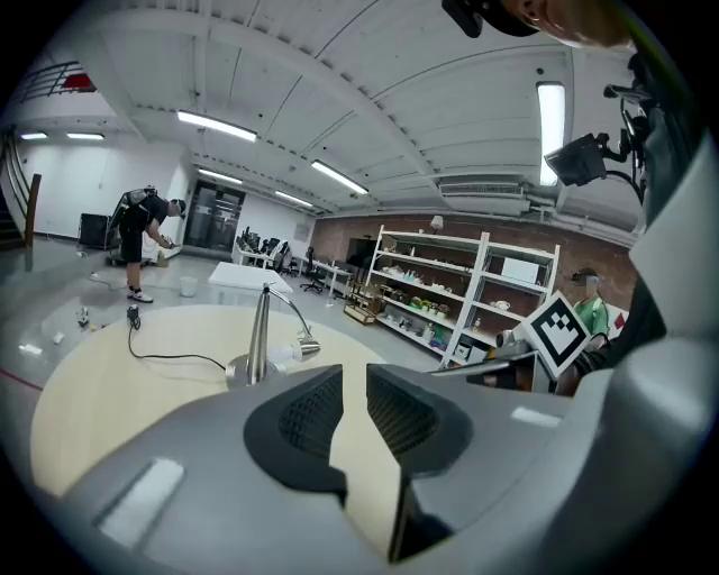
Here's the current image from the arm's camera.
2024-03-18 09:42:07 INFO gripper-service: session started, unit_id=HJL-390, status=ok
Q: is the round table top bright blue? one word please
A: no
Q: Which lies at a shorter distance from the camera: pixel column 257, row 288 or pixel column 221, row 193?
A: Pixel column 257, row 288, by the look of it.
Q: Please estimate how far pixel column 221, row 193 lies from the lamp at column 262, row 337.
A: About 614 centimetres.
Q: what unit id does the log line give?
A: the unit id in the log line is HJL-390.
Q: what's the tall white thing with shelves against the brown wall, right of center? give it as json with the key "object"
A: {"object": "shelving unit"}
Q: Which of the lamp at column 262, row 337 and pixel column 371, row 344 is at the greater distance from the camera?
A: Pixel column 371, row 344, by depth.
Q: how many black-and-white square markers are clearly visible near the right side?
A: just one
